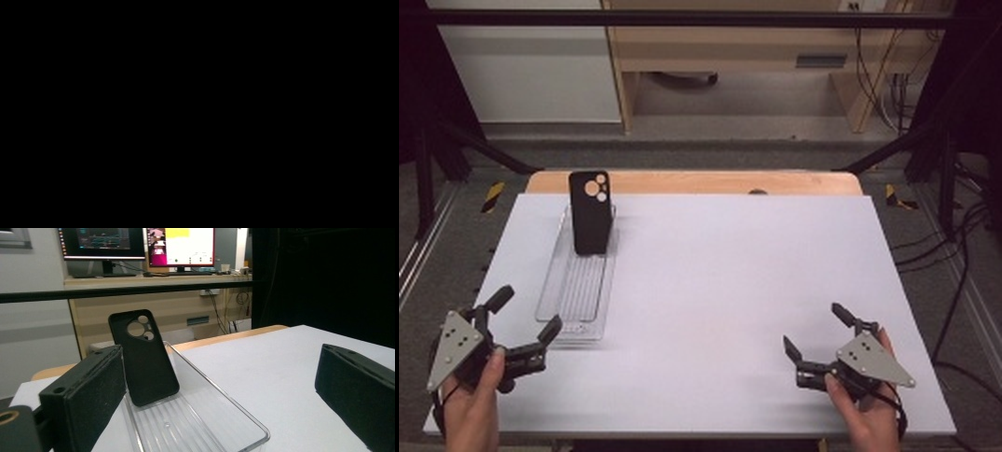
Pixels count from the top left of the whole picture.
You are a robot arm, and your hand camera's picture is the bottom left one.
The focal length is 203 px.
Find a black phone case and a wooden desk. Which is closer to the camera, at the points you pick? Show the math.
Black phone case: pixel (143, 359), depth ≈ 33.8 cm
Wooden desk: pixel (158, 307), depth ≈ 153.8 cm
Depths: 33.8 < 153.8
Answer: black phone case
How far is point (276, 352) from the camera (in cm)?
50.5
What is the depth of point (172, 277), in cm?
148.4
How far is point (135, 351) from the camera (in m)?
0.340
